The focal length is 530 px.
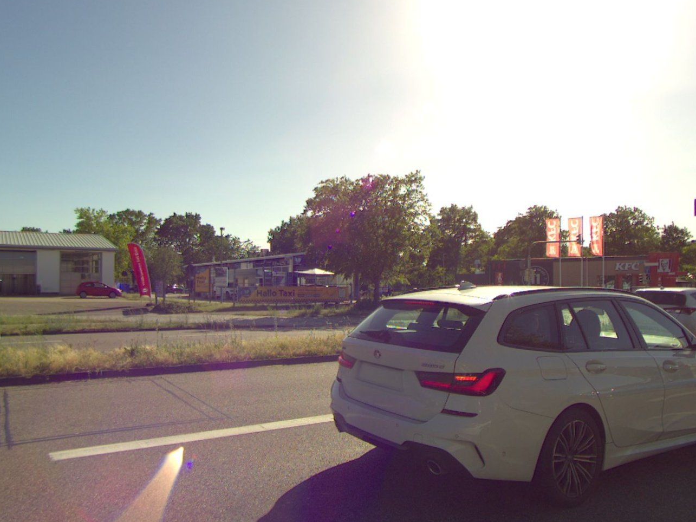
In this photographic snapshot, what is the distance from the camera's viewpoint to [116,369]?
791 centimetres

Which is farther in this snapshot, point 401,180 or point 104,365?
point 401,180

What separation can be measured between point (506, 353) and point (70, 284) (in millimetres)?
55631

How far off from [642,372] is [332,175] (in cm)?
2803

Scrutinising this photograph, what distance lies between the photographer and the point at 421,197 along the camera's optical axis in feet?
112

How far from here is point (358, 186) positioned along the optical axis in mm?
32300

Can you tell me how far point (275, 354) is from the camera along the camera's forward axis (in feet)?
31.2

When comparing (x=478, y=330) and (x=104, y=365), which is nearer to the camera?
(x=478, y=330)

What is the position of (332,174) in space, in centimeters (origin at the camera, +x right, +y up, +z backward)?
(-98, 490, -3143)

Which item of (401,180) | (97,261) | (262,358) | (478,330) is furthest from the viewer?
(97,261)

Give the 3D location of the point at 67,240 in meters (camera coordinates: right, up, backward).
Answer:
(-28.41, 2.06, -51.92)

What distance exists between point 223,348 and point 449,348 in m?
6.60

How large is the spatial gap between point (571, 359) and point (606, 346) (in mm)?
476

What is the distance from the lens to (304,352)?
387 inches

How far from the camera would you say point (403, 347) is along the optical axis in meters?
3.61

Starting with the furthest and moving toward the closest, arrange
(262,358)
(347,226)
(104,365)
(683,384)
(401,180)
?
(401,180), (347,226), (262,358), (104,365), (683,384)

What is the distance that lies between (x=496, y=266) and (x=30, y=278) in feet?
199

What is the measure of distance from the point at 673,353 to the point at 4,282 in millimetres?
56265

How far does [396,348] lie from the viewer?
3.65m

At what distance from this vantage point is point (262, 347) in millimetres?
9644

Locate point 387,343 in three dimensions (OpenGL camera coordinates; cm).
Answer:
(27, -56, -375)

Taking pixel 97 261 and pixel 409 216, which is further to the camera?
pixel 97 261

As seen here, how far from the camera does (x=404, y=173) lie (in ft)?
110
